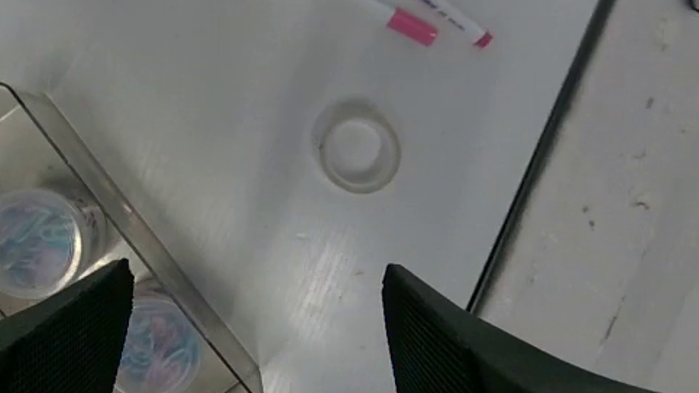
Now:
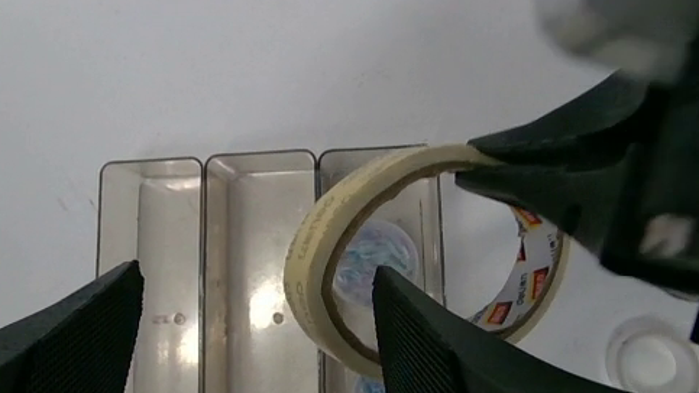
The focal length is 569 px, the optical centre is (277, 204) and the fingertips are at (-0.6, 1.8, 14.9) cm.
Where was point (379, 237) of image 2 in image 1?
[27, 207]
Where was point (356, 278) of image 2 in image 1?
[29, 265]
